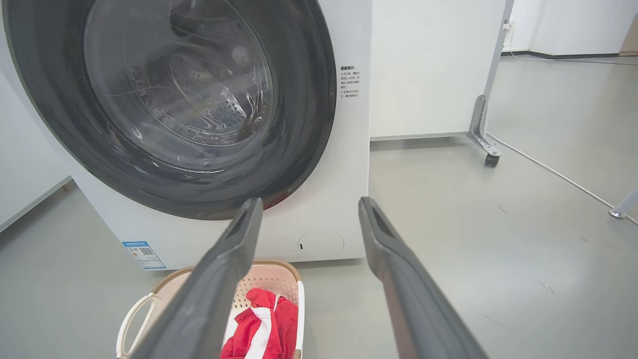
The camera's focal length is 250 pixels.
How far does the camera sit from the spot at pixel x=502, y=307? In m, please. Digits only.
0.535
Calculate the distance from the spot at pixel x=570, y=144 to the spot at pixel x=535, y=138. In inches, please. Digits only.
5.4
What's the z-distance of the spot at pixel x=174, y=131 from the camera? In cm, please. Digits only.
47.6
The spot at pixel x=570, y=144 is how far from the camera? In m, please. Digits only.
1.051
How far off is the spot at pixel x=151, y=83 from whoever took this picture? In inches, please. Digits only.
17.0
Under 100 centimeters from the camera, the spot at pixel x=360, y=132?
yes
